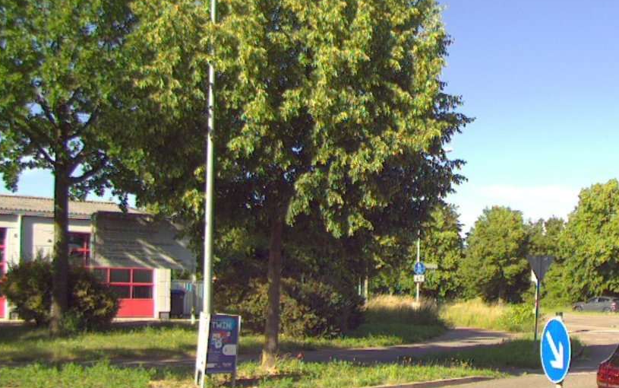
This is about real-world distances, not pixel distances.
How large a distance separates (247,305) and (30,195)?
1849 cm

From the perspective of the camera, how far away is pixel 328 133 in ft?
39.7

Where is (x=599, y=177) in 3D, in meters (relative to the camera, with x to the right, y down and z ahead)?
(28.14, -1.52, 71.74)

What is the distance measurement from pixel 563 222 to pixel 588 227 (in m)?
3.13

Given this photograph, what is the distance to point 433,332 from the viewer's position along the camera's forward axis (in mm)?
26853

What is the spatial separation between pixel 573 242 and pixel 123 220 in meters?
56.3

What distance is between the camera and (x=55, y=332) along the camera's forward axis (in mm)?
18451

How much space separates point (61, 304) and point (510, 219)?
216 ft

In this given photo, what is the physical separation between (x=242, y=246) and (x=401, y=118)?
14000 mm

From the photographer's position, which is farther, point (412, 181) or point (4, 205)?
point (4, 205)

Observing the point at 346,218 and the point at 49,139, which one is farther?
the point at 49,139

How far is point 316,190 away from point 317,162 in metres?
0.46

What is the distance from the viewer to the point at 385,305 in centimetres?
3392

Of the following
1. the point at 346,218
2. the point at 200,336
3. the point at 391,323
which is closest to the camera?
the point at 200,336

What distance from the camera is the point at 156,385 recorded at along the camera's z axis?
1092 centimetres

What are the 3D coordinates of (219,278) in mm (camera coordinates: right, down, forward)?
(-2724, 2444, 22627)

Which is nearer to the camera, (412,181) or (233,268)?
(412,181)

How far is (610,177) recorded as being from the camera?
69.1 metres

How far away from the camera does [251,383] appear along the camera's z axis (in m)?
11.7

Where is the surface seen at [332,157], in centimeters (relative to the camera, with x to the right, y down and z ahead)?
(39, -55, 1242)

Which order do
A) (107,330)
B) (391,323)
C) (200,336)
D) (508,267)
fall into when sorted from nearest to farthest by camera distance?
(200,336), (107,330), (391,323), (508,267)

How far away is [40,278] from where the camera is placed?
64.7ft

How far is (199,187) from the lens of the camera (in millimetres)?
12763
